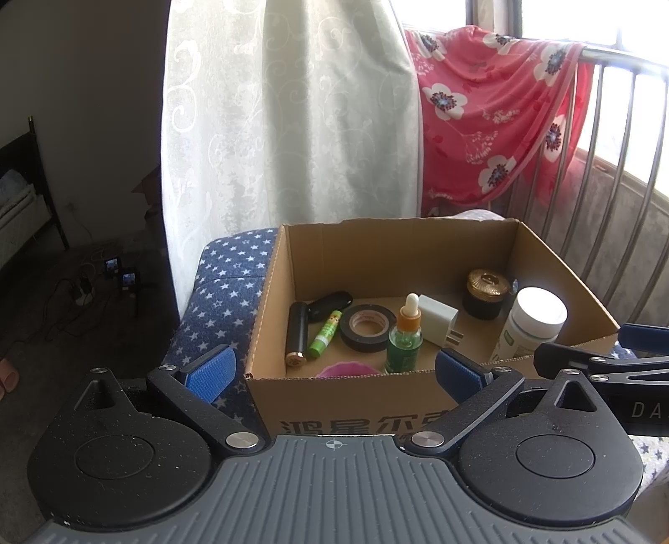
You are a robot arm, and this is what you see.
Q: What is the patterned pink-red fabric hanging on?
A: The railing by the window
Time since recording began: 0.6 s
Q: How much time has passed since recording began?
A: 0.6 s
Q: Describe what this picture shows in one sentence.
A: A black gripper is in front of an open box holding small items such as a roll of tape, a dropper bottle and a white-capped bottle, with a pale curtain and a bright window behind.
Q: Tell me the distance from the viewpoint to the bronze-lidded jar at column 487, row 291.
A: 345 mm
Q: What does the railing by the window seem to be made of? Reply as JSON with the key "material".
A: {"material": "metal"}
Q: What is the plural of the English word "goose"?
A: Geese
